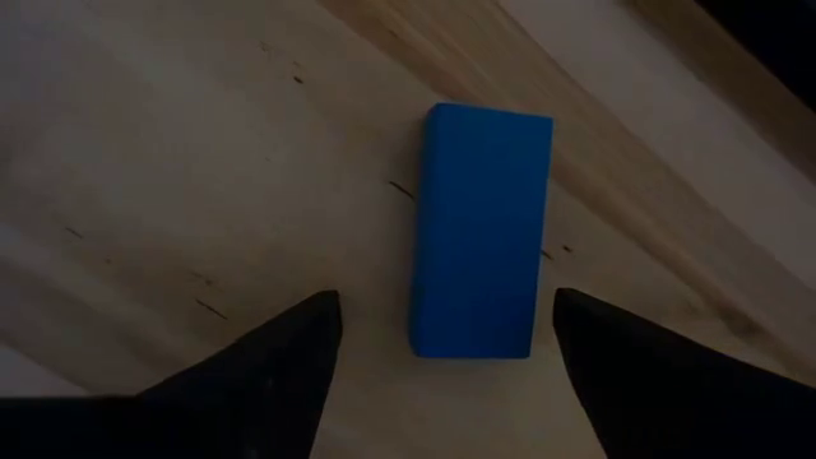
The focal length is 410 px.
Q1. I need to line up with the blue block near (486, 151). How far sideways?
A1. right 6 millimeters

